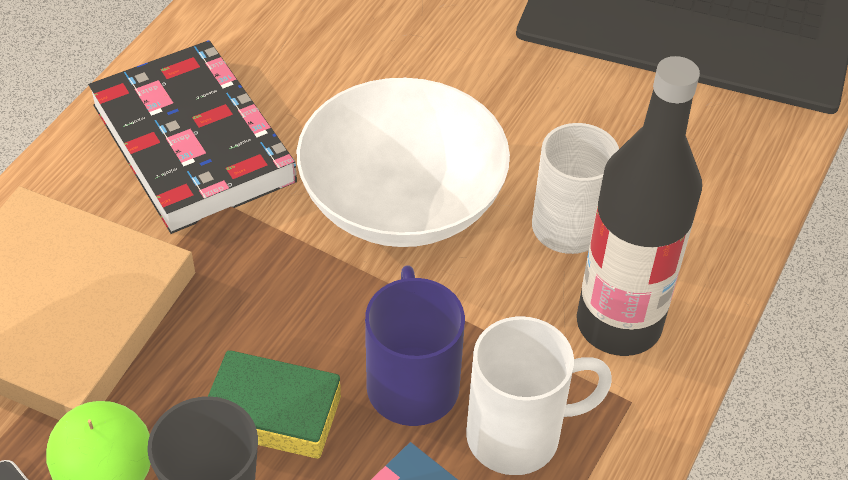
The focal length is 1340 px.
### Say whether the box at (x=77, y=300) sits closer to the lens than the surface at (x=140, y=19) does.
yes

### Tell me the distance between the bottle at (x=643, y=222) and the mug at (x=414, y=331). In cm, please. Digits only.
22.6

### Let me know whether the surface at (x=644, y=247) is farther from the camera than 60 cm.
yes

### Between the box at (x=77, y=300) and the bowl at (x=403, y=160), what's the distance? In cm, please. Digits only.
33.6

